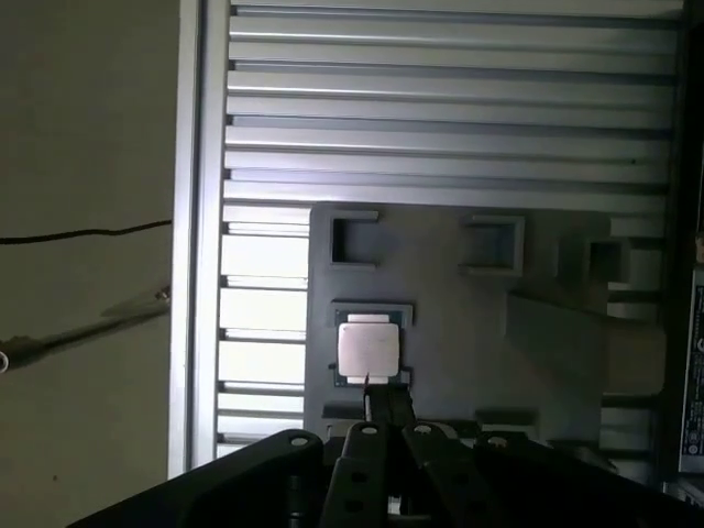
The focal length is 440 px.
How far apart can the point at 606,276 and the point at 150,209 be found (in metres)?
1.113

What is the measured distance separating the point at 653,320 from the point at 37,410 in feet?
4.647

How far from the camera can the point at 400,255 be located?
31.3cm

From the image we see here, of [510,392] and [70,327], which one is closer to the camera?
[510,392]

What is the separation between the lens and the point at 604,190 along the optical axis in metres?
0.315

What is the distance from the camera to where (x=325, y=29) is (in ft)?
1.031

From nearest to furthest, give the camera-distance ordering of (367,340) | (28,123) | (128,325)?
(367,340), (128,325), (28,123)

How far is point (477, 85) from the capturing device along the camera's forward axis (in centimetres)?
31.4

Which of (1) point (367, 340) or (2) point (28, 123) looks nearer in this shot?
(1) point (367, 340)

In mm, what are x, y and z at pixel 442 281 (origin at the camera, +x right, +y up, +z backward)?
(64, -8, -313)

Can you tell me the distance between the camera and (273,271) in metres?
0.321

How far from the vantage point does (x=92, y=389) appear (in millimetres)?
1162

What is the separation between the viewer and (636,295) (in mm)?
317

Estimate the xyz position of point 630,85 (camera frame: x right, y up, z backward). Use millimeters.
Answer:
(201, 133, -311)

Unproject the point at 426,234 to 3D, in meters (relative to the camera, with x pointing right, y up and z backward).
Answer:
(0.052, 0.025, -0.312)

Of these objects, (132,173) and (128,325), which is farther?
(132,173)

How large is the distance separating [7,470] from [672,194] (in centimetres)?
159.2

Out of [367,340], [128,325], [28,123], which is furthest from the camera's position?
[28,123]

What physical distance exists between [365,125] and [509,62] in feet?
0.374

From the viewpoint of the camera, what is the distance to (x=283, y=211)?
1.047ft

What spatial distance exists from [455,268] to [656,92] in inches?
7.61

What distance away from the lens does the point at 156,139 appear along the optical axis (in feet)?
3.701

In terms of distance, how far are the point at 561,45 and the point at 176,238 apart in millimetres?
314
